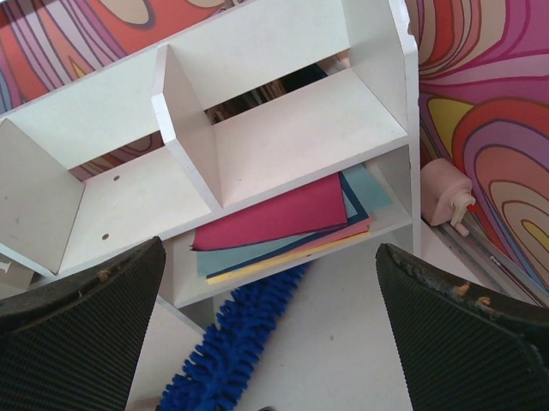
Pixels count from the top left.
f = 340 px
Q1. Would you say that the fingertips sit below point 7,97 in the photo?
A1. Yes

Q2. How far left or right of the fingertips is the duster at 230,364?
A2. Left: 4.9 centimeters

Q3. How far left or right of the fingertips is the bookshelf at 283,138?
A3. Right: 1.0 centimeters

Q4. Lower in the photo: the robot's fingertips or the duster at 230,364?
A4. The duster at 230,364

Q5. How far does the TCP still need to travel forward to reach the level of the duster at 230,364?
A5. 3.0 centimeters

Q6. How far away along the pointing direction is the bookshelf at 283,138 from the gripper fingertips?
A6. 20.6 centimeters

